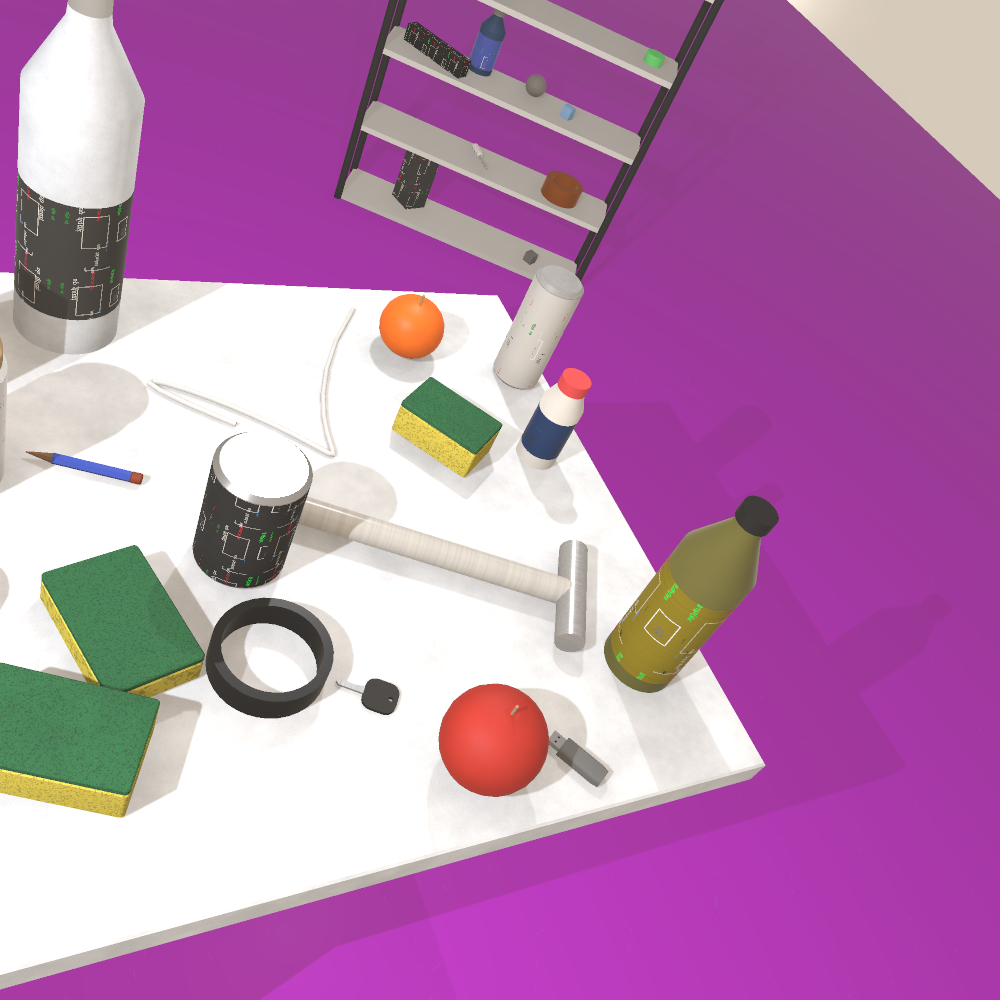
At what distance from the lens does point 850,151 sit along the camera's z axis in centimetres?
477.4

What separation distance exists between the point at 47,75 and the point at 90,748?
1.575ft

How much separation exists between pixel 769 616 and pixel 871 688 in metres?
0.283

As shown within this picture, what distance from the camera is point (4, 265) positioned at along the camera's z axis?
7.330 ft

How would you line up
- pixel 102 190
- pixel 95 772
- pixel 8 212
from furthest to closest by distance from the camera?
pixel 8 212 > pixel 102 190 > pixel 95 772

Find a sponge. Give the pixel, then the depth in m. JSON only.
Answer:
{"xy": [121, 623], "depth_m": 0.706}

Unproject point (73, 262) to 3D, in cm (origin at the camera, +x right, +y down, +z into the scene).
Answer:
(-35.2, -19.6, 82.6)

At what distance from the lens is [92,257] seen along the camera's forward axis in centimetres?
83.0

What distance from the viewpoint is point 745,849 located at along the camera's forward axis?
6.273 feet

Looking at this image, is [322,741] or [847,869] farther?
[847,869]

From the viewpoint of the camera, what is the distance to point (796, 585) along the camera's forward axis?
2.488 meters

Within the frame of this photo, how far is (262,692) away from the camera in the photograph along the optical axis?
28.16 inches

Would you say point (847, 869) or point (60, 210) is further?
point (847, 869)

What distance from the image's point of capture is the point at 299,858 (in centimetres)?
67.1

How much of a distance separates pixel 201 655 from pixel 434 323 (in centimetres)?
45.5

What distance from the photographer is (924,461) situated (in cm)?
311.0

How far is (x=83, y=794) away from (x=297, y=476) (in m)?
0.259

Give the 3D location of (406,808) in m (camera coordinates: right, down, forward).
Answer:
(-0.068, 0.223, 0.723)
